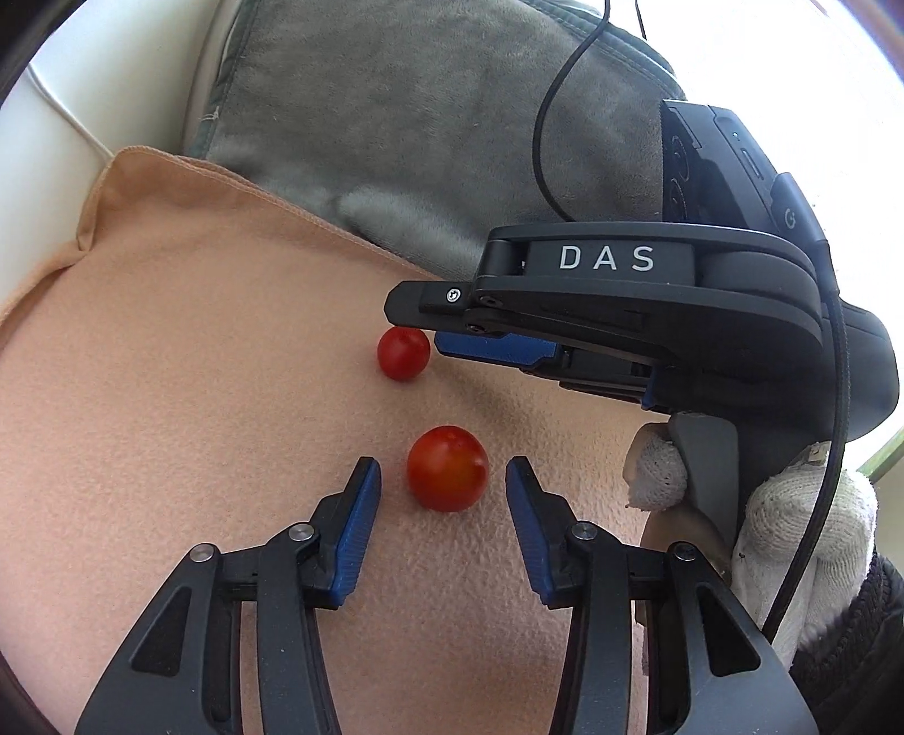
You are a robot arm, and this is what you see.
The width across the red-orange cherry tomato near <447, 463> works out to 30 mm.
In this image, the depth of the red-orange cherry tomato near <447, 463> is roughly 118 mm.
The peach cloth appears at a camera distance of 109 mm.
